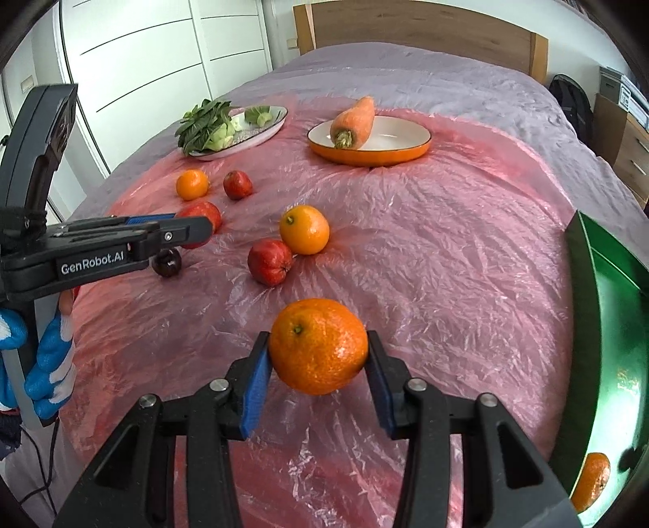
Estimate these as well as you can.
The spot at 500,258 sits 15 cm from the camera.
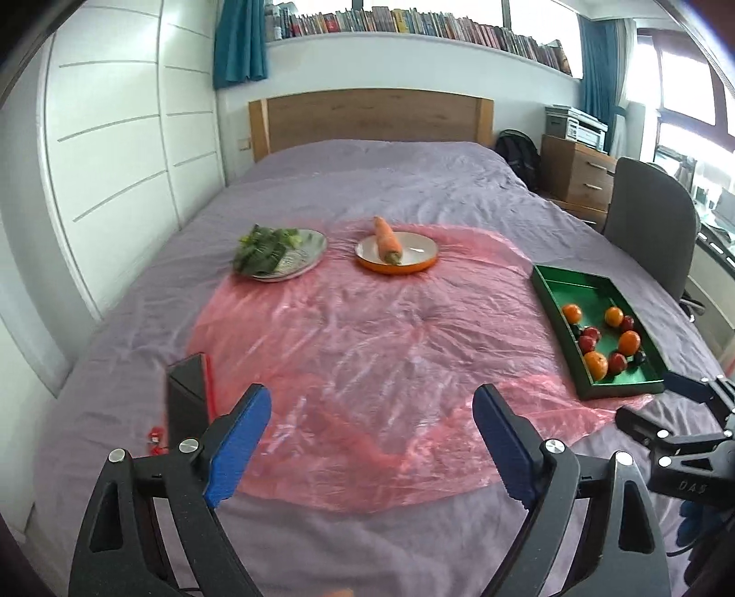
The spot at 481,476 sits 23 cm from the camera.
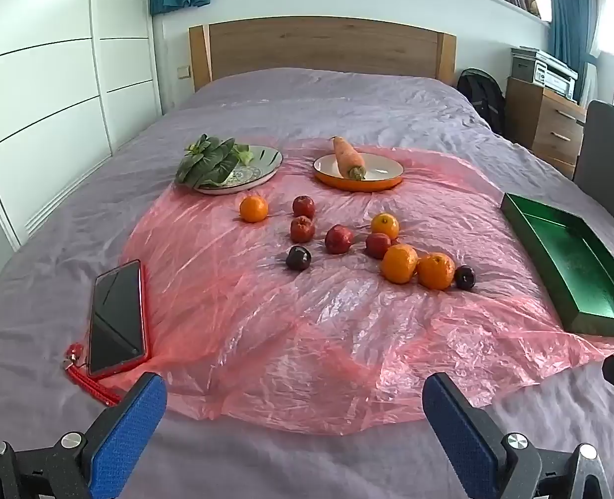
The spot at 332,344 sits 24 cm from the camera.
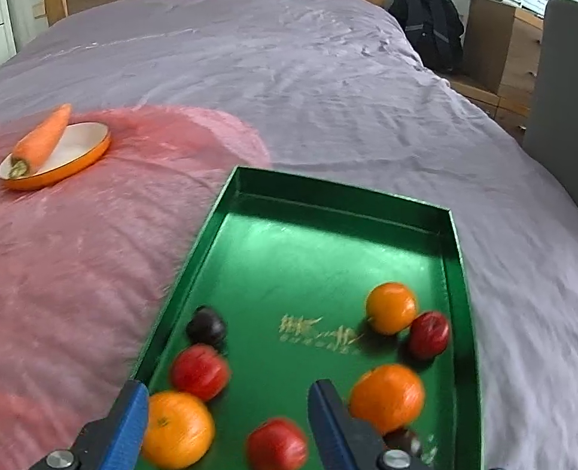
The spot at 221,457 sits 18 cm from the camera.
